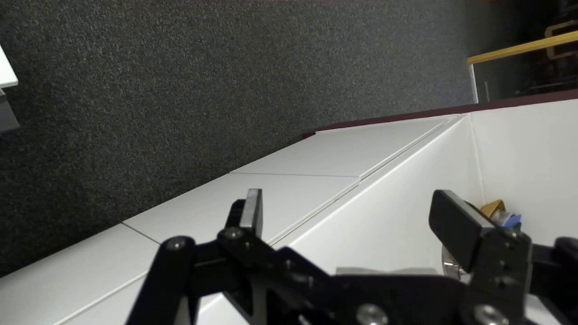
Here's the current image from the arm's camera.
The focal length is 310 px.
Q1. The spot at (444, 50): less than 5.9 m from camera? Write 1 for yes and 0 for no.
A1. 1

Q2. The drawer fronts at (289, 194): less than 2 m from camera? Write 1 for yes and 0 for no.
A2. 1

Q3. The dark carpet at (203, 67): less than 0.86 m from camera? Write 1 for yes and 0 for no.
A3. 0

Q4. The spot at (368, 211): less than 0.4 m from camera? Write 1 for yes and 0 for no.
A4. 0

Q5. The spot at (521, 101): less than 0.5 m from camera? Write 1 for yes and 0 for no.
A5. 0

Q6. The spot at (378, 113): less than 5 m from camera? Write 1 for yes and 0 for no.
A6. 1

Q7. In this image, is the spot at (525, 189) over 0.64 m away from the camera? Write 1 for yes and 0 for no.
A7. 1

